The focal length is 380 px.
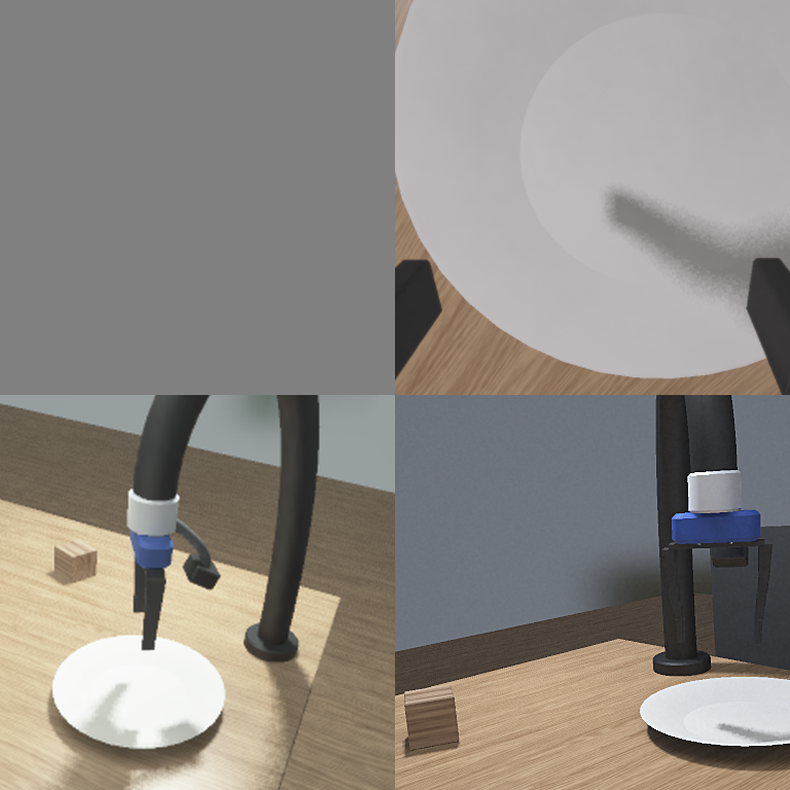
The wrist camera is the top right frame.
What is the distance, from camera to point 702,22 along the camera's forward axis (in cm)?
15.3

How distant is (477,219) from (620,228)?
0.069m

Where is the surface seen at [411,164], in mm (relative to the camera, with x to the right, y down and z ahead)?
(-78, -14, 177)

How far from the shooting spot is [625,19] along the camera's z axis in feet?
0.515

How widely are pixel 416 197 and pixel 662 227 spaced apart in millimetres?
115

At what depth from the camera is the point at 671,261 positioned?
199 mm

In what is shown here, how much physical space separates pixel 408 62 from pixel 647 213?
0.393 ft

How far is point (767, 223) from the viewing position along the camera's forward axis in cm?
18.4

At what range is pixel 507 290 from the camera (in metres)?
0.203

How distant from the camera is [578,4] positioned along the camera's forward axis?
0.154 meters

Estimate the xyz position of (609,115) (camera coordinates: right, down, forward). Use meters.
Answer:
(0.008, -0.037, 0.173)

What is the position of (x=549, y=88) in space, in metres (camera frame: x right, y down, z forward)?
(-0.019, -0.048, 0.172)

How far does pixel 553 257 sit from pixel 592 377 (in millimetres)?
93

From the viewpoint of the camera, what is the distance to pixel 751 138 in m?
0.169

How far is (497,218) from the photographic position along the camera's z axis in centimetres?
19.5

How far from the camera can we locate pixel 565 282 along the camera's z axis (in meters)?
0.207
